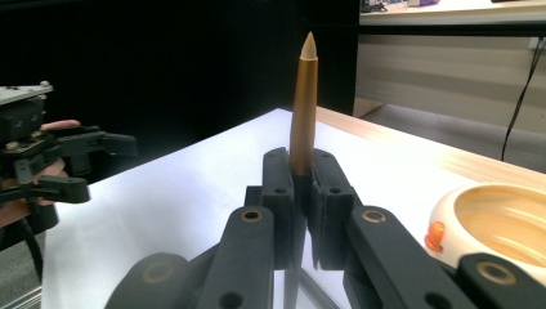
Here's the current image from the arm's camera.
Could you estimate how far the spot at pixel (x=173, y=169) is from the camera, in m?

approx. 0.509 m

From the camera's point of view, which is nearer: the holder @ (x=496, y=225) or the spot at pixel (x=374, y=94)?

the holder @ (x=496, y=225)

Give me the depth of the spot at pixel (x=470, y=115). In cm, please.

approx. 132.7 cm

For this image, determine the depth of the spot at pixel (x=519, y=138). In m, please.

approx. 1.355 m

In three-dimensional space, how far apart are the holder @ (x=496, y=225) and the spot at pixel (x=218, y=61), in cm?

approx. 98.9 cm

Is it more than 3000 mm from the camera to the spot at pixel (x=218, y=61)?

no

